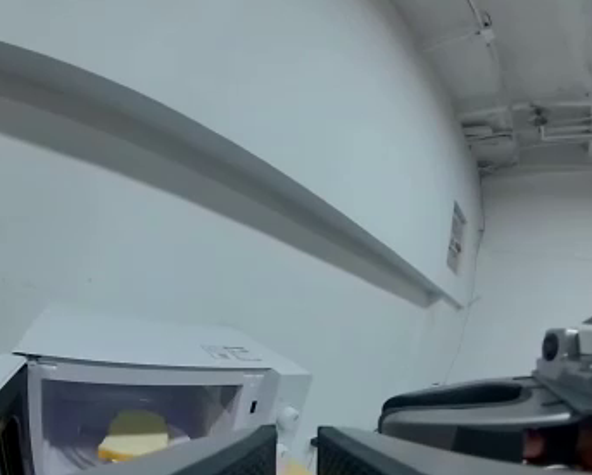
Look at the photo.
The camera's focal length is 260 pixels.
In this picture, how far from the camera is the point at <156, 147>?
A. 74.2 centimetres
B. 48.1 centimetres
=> A
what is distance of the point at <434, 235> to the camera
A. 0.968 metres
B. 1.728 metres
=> B
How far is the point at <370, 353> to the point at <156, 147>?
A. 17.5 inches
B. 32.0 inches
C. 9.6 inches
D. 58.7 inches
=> D
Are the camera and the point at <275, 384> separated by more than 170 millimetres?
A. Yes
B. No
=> A
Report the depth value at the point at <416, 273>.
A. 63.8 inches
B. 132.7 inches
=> A
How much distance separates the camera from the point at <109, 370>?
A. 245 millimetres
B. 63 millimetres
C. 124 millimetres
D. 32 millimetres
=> A
